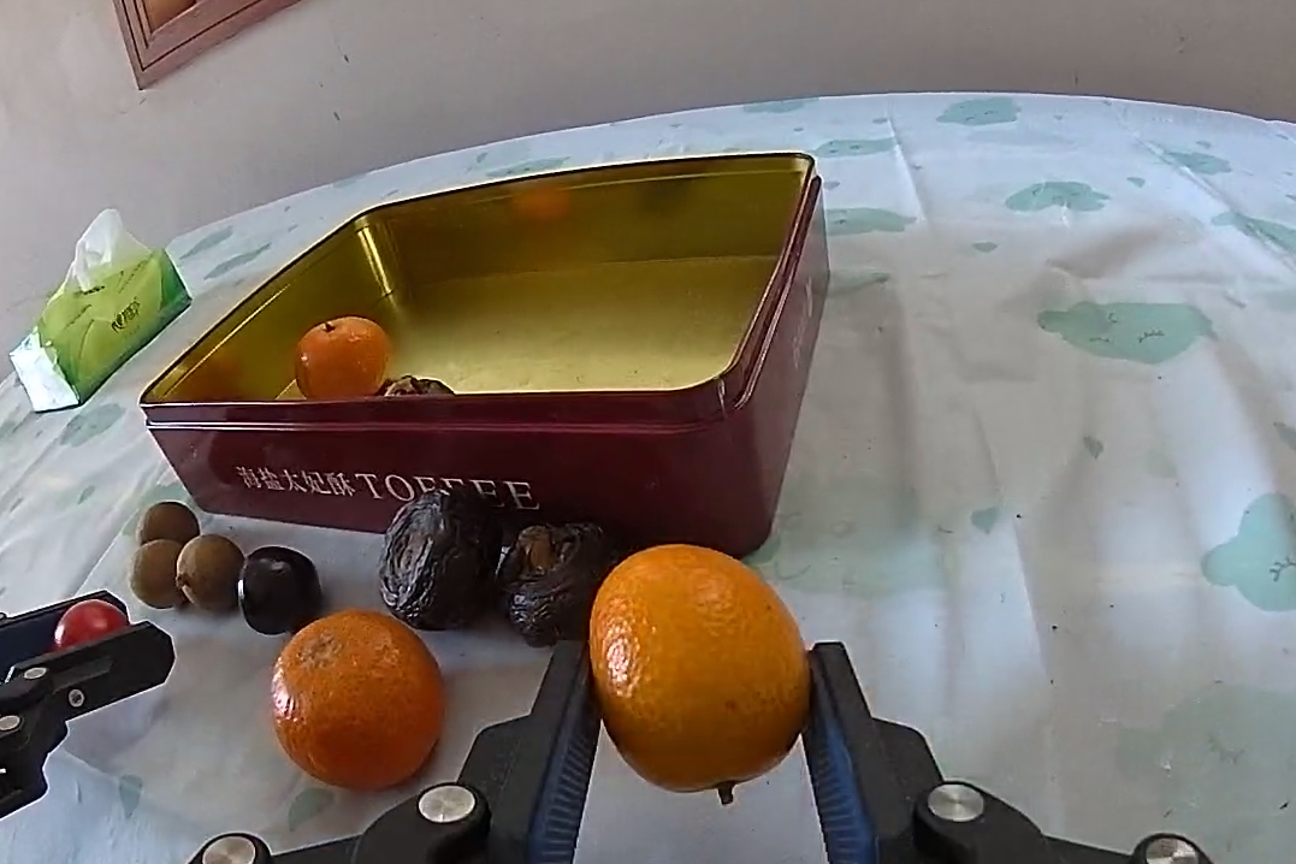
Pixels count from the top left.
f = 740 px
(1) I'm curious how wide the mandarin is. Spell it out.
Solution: three centimetres
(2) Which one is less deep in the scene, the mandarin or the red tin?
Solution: the mandarin
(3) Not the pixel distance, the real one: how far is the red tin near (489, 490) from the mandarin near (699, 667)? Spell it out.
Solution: eleven centimetres
